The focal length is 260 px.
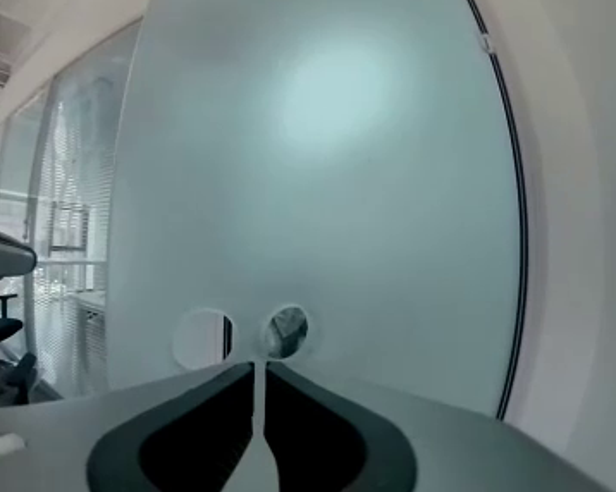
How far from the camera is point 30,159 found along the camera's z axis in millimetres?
1083

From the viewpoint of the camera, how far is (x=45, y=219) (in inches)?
39.53

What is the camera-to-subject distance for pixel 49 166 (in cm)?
101.3

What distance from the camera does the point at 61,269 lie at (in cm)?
95.8

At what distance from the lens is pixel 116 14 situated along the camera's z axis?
2.857 ft

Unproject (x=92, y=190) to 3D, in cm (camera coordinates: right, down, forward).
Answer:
(-95.7, -25.0, 90.6)

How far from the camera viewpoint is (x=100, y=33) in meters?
0.94

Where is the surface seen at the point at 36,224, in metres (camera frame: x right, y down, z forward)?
(-1.568, -0.116, 1.029)

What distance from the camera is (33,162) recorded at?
1066 mm

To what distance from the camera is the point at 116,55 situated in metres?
0.92

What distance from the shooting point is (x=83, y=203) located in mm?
920
